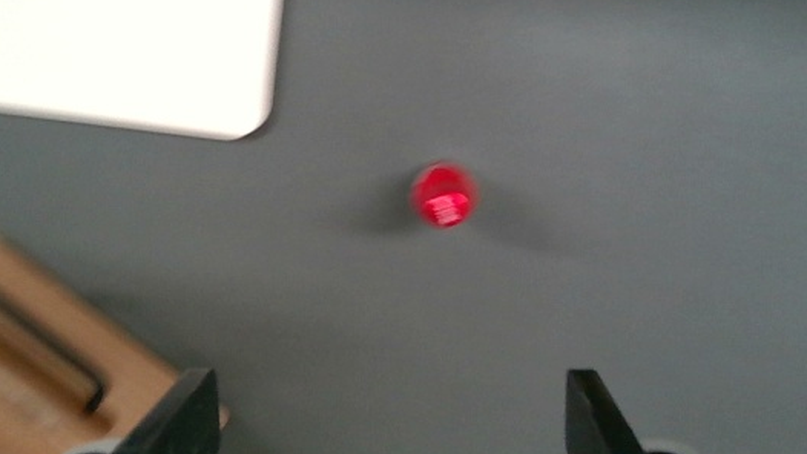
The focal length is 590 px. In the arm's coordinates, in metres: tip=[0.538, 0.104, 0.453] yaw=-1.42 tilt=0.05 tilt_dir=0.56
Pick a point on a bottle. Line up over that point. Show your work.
Bottle: at (445, 197)
Going straight down, the gripper lands at: (423, 198)
Gap right in the picture ≈ 0.021 m
Gap up in the picture ≈ 0.003 m
Picture right, in the arm's axes = (cos(yaw), sin(yaw)) = (cos(-1.42), sin(-1.42)) = (0.150, -0.989)
Picture up, in the arm's axes = (-sin(yaw), cos(yaw)) = (0.989, 0.150)
Move = gap right * picture right + gap up * picture up = 0.021 * (0.150, -0.989) + 0.003 * (0.989, 0.150) = (0.006, -0.020) m
Goal = tip + move = (0.538, 0.104) + (0.006, -0.020) = (0.544, 0.084) m
Distance to move = sqrt(0.006^2 + (-0.020)^2) = 0.021 m
Already lined up (within 0.02 m)? 0.021 >= 0.02, so no
